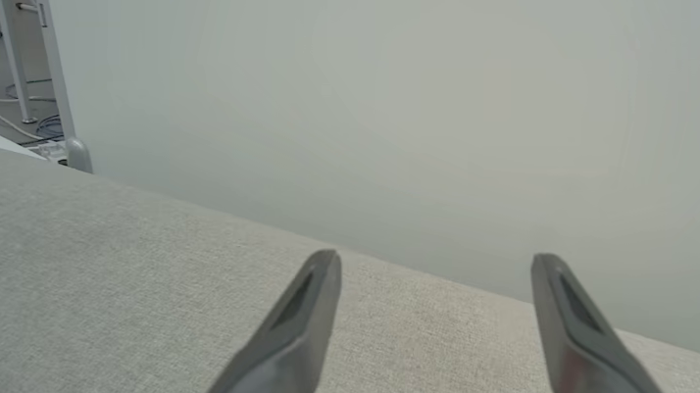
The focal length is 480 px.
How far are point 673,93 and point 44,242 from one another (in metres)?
0.604

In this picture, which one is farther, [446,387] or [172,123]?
[172,123]

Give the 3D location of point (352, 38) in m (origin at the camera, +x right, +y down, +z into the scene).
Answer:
(0.004, -0.189, 0.592)

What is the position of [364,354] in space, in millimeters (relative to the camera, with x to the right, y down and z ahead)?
(10, 115, 348)

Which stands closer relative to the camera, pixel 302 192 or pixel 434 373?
pixel 434 373

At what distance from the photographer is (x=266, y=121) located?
70.0cm

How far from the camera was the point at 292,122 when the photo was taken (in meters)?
0.682

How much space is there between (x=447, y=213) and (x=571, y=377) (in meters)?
0.568

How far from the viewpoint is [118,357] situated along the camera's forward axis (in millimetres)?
327

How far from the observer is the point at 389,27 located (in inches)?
22.33

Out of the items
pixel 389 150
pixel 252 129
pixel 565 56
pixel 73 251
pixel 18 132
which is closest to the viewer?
pixel 73 251

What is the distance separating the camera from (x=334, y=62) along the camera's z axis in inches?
24.23

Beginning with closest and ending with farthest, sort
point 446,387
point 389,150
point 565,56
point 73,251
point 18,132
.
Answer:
point 446,387 < point 73,251 < point 565,56 < point 389,150 < point 18,132

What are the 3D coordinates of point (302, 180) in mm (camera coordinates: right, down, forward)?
(-67, -22, 719)

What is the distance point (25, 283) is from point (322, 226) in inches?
16.08

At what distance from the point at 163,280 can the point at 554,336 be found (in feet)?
1.202

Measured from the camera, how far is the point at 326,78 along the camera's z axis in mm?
631

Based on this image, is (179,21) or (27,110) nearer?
(179,21)

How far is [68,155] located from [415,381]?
804 mm

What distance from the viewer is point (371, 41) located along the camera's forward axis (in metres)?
0.583

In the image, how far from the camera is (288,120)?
26.90 inches

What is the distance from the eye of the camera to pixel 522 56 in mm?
515

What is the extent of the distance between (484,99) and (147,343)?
1.378 feet
